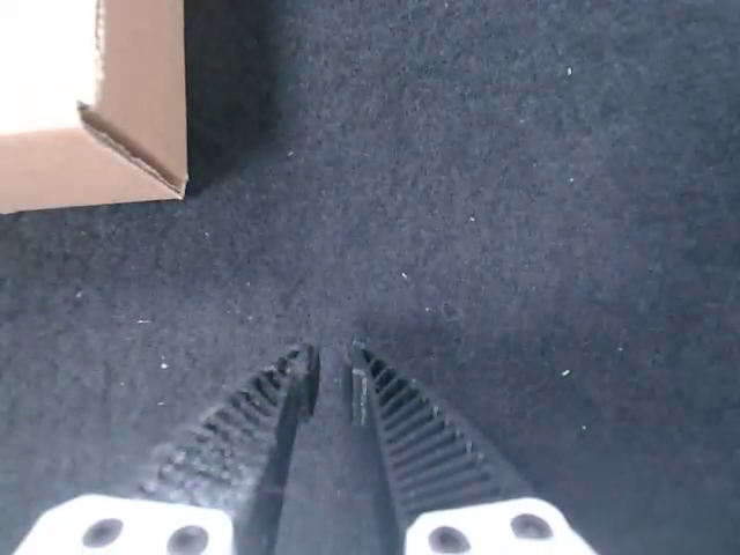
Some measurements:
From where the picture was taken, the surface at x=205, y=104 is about 17.2 cm away.
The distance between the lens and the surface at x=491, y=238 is 16.2 cm.
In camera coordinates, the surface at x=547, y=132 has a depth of 16.4 cm.
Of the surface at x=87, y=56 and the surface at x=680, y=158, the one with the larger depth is the surface at x=680, y=158.
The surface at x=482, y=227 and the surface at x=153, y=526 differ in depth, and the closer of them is the surface at x=153, y=526.
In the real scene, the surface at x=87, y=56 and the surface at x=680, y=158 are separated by 16.3 cm, point to point.
